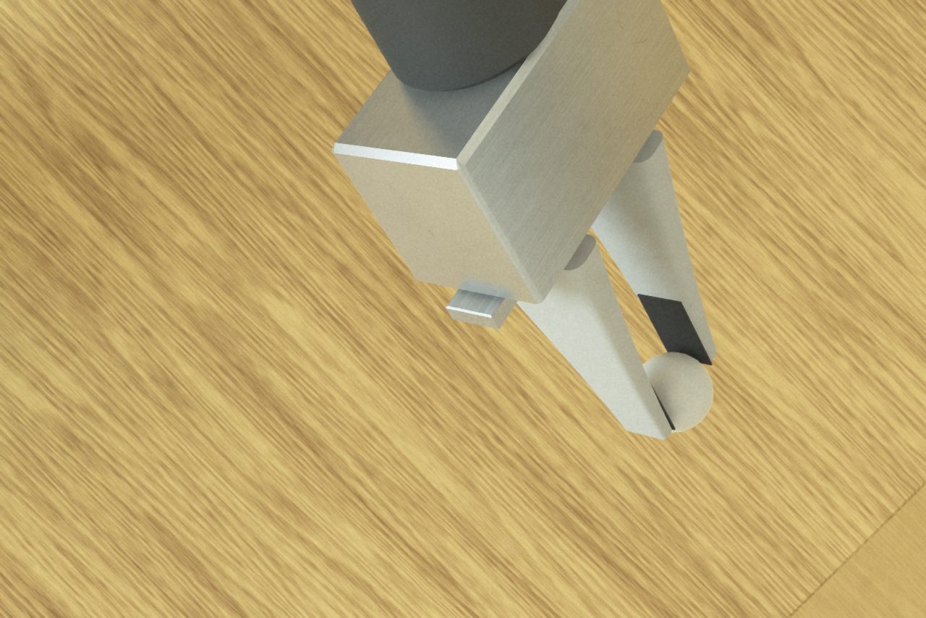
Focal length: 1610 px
front-most of the ball located at (681, 388), the surface at (163, 524): the ball located at (681, 388)
the surface at (909, 66) vs the surface at (532, 160) nearer camera: the surface at (532, 160)
camera depth of the surface at (67, 452): 863 mm
